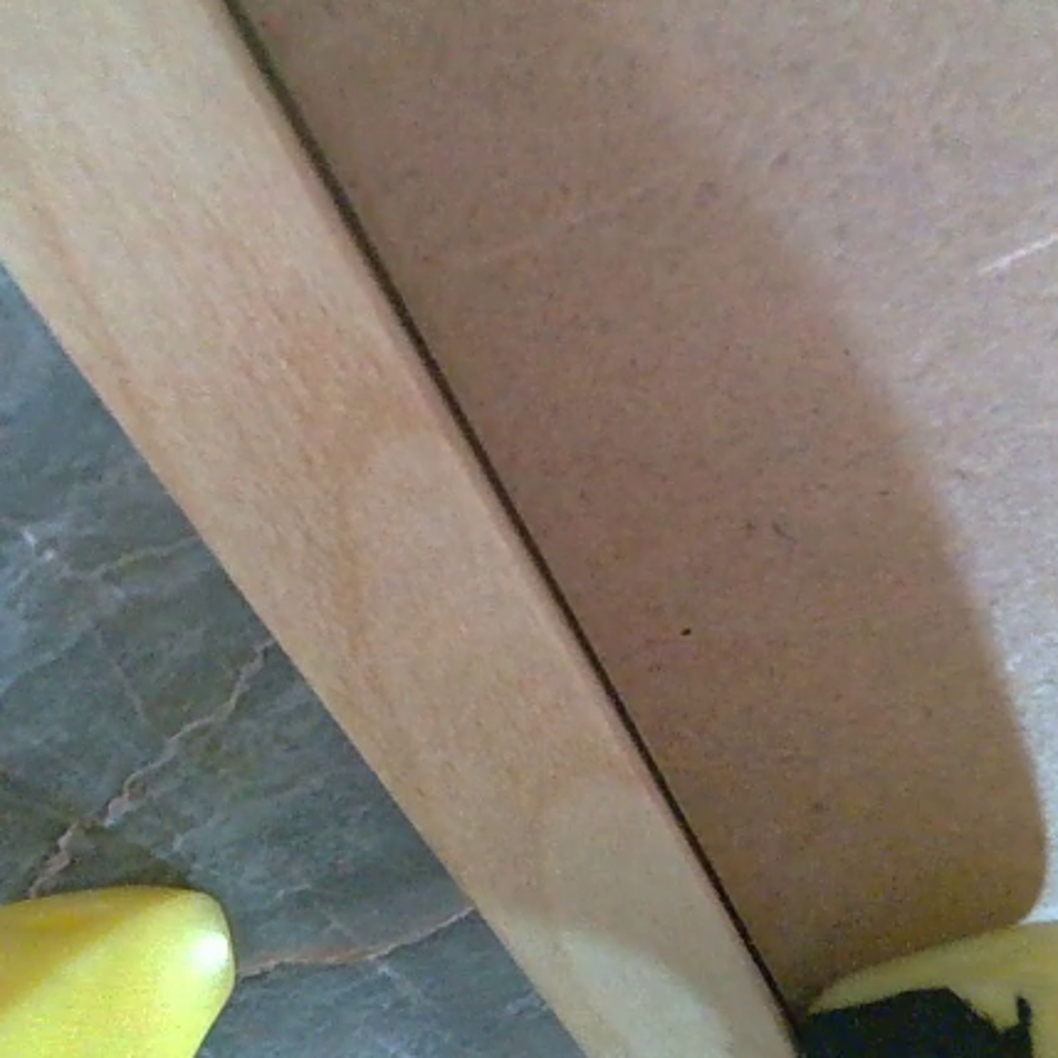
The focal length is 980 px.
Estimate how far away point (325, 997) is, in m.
0.093
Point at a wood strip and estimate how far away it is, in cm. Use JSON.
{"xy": [77, 87], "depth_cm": 5.4}
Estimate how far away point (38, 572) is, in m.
0.070
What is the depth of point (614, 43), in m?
0.056
